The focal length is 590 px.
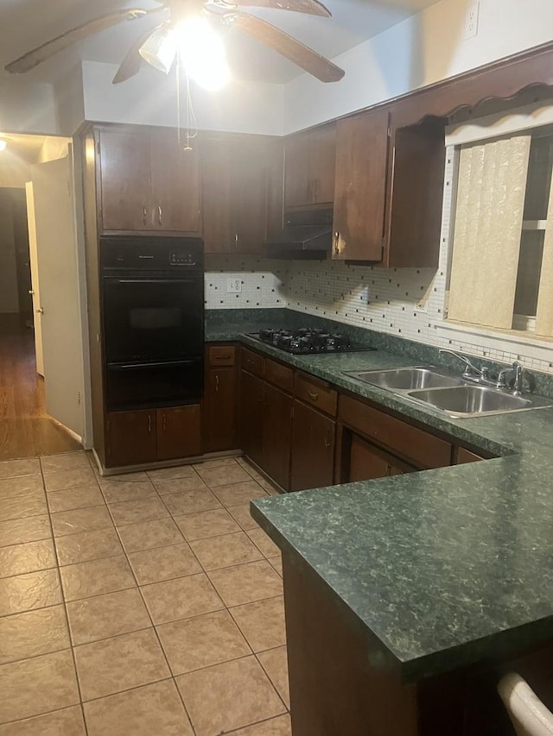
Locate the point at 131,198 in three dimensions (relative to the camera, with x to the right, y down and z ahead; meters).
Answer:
(-0.88, -1.03, 3.58)

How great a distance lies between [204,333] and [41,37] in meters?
1.87

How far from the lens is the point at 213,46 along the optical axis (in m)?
1.94

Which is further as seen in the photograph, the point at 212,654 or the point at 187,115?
the point at 187,115

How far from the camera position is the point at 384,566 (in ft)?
3.79

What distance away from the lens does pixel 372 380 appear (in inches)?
114

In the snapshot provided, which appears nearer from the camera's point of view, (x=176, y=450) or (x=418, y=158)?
(x=418, y=158)

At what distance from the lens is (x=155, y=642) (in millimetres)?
2303

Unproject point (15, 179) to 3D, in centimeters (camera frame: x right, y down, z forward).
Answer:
(-354, -257, 798)

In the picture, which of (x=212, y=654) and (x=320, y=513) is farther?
(x=212, y=654)

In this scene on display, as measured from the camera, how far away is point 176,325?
3818 millimetres

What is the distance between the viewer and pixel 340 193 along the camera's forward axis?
3.15 meters

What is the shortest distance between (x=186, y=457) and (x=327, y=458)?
1391 mm

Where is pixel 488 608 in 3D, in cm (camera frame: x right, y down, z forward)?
(37, 42, 102)

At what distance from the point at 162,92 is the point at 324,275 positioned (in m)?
1.55

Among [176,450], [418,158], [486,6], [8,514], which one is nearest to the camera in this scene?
[486,6]

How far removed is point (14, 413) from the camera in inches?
203

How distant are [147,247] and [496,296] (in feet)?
6.90

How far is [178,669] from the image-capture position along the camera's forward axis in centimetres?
216

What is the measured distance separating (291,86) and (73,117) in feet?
4.56

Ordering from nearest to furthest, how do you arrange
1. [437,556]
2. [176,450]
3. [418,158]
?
1. [437,556]
2. [418,158]
3. [176,450]

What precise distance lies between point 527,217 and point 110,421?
2.69m

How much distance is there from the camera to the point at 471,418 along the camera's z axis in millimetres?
2150
